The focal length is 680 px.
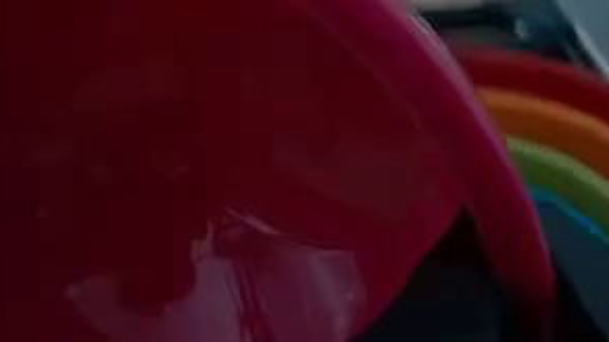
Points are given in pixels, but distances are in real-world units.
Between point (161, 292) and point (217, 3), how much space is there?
64 mm

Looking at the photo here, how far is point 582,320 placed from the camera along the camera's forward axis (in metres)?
0.070

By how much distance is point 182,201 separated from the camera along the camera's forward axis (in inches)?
5.94

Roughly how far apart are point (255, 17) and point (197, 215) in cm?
4.8

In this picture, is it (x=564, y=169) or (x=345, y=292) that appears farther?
(x=564, y=169)

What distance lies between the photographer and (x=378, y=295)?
0.459 ft

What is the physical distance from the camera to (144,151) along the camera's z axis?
14.8cm

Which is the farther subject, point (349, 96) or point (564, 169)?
point (564, 169)

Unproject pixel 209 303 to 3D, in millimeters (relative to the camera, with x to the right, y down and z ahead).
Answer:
(-19, 27, 151)

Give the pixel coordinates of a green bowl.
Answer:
(582,201)

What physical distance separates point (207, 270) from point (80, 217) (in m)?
0.027

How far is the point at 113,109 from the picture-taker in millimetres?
142

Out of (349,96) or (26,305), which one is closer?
(349,96)

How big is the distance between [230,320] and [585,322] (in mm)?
93

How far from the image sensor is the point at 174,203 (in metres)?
0.151

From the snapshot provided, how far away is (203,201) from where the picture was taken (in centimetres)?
15.0

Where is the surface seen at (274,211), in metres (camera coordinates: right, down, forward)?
(-0.006, 0.008, 0.147)

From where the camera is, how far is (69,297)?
15.4 cm
